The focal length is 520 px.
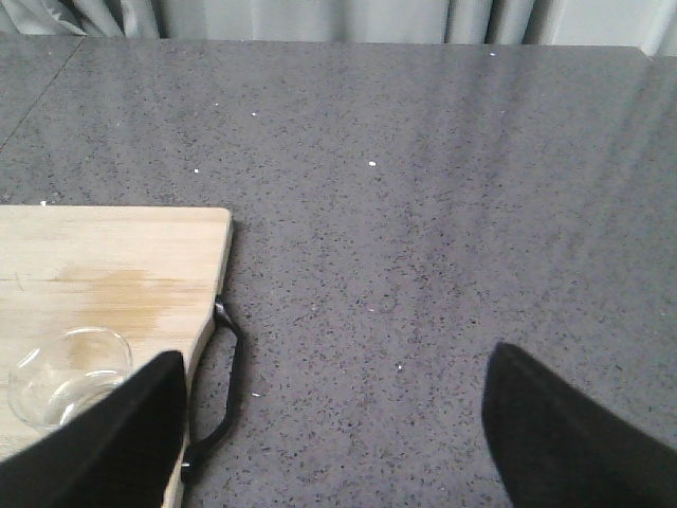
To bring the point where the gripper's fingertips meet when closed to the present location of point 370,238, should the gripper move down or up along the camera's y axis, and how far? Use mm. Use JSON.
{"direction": "up", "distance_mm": 35}

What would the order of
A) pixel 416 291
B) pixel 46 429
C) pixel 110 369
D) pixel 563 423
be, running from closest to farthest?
pixel 563 423 < pixel 46 429 < pixel 110 369 < pixel 416 291

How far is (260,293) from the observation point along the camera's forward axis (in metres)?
0.351

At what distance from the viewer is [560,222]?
0.410m

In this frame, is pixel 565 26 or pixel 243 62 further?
pixel 565 26

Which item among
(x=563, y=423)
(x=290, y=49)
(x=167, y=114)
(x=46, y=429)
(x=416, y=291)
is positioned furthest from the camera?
(x=290, y=49)

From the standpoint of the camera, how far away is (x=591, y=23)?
627 mm

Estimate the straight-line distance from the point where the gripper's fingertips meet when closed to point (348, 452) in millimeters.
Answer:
178

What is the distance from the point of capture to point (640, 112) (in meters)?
0.533

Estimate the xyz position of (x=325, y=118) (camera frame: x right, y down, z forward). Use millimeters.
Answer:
(-17, -123, 511)

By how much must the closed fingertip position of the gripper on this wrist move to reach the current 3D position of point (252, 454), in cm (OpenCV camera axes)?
(-4.8, 8.0, 15.7)

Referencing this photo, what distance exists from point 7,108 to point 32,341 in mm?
315

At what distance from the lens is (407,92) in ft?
1.806

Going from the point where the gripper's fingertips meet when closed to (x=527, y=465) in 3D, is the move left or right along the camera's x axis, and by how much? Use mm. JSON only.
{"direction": "right", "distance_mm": 33}

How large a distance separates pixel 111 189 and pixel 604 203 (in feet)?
1.321

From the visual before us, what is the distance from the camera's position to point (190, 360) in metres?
0.296

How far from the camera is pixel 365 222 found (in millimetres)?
405

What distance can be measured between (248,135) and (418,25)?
0.278m

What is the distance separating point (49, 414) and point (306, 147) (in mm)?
296

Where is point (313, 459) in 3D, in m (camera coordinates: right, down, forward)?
(-0.015, 0.114, 0.273)

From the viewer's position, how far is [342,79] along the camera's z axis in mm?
565

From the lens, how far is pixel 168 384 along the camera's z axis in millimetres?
98

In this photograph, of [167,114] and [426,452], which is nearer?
[426,452]

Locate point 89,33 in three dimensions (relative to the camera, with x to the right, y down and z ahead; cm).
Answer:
(-30.1, -24.9, 62.1)

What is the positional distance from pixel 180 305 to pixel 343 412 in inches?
4.68

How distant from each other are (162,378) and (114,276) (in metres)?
0.265
